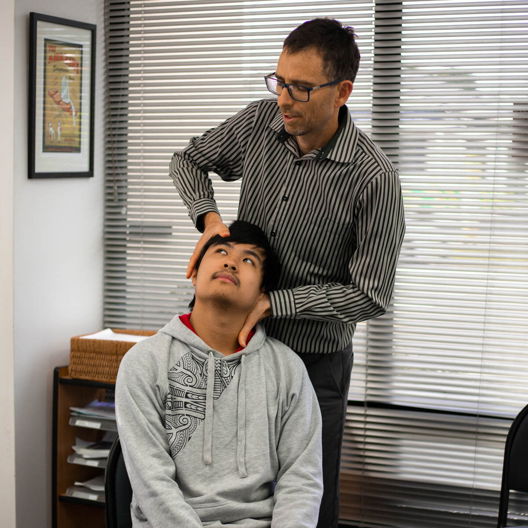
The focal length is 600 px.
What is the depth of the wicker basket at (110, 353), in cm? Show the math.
Endpoints: (69, 376), (155, 332)
Physical size ≈ 40.3 cm
Size in the image = √((155 − 69)² + (376 − 332)²) = 97 px
Distance from the camera = focal length × physical size / size in the image = 600 × 40.3 / 97 = 249.3 cm
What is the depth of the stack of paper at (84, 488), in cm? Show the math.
Endpoints: (65, 492), (104, 492)
Physical size ≈ 16.6 cm
Size in the image = 104 − 65 = 39 px
Distance from the camera = focal length × physical size / size in the image = 600 × 16.6 / 39 = 255.4 cm
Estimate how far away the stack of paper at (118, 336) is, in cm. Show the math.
Endpoints: (85, 335), (144, 339)
Physical size ≈ 25.7 cm
Size in the image = √((144 − 85)² + (339 − 335)²) = 59 px
Distance from the camera = focal length × physical size / size in the image = 600 × 25.7 / 59 = 261.4 cm
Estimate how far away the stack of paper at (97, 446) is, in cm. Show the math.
Endpoints: (72, 445), (116, 437)
Physical size ≈ 19.2 cm
Size in the image = √((116 − 72)² + (445 − 437)²) = 45 px
Distance from the camera = focal length × physical size / size in the image = 600 × 19.2 / 45 = 256.0 cm
